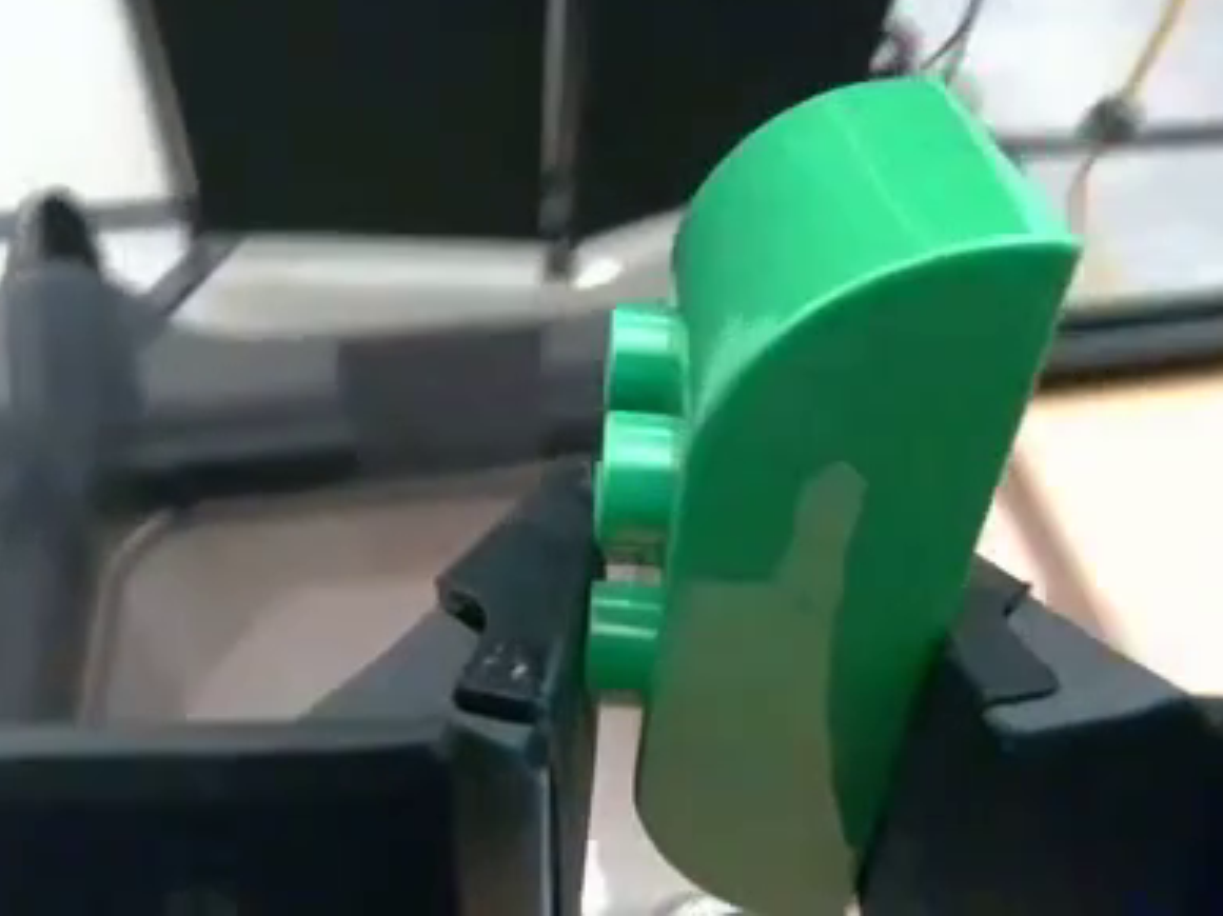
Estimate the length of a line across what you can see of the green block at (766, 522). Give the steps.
Real size: about 6.3 cm
Edges: (656, 844), (918, 79)
Apparent size = sqrt((918 - 656)^2 + (844 - 79)^2) = 809 px
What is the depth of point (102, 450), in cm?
23.9
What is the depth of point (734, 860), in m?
0.084
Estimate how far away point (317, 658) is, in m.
0.240
